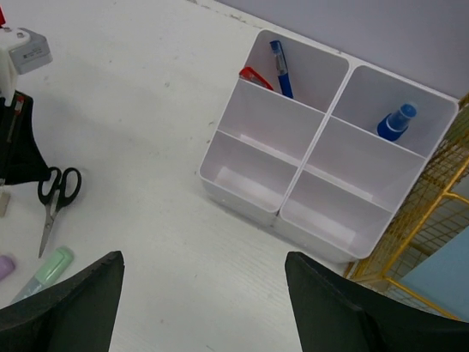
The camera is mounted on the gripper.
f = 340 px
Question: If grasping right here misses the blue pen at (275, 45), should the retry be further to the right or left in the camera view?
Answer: Right.

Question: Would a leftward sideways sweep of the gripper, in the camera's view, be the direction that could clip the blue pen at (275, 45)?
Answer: No.

